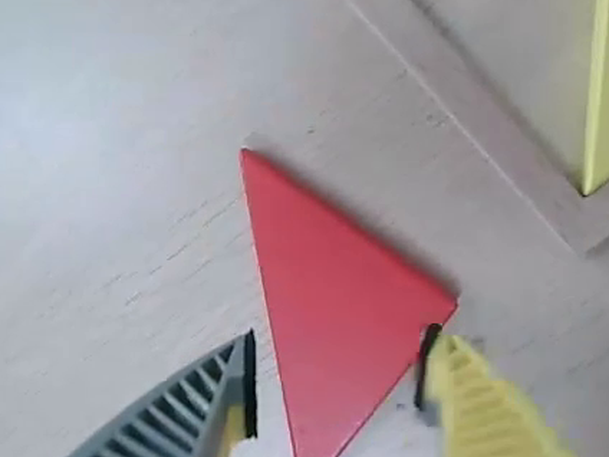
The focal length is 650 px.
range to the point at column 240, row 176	0.178 m
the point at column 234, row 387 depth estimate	0.111 m
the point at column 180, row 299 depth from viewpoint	0.185 m
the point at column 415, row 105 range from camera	0.167 m
